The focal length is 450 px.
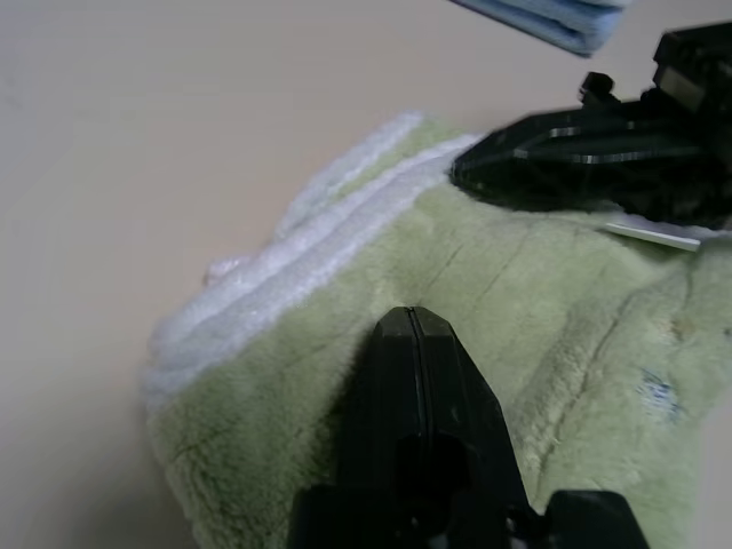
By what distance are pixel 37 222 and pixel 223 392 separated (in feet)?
0.292

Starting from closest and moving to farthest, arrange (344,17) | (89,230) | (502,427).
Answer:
(502,427)
(89,230)
(344,17)

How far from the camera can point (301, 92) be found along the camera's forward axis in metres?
0.230

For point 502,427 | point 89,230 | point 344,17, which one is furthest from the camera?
point 344,17

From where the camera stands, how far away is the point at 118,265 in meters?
0.144

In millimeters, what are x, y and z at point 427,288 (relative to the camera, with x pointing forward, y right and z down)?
(167, 23, 3)

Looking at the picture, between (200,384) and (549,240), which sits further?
(549,240)

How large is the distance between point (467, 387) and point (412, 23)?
291 millimetres

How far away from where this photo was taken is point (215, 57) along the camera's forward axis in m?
0.236

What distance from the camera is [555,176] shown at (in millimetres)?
153

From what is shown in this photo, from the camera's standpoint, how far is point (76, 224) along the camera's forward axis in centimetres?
15.1

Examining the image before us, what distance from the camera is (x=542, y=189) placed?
0.158 m

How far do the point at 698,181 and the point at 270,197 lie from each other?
0.151 meters

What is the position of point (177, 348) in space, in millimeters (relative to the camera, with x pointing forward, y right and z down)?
(139, -58, 21)

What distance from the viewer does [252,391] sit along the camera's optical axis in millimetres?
130

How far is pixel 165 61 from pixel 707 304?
26.7 centimetres

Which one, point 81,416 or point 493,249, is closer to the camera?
point 81,416

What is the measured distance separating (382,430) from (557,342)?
0.288 ft

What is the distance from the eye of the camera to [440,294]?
166 millimetres

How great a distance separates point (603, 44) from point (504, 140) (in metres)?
0.247

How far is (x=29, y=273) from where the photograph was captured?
0.137 m

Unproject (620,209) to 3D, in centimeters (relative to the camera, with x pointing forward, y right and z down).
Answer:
(16.4, 9.3, -2.6)

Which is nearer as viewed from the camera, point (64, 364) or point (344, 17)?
point (64, 364)
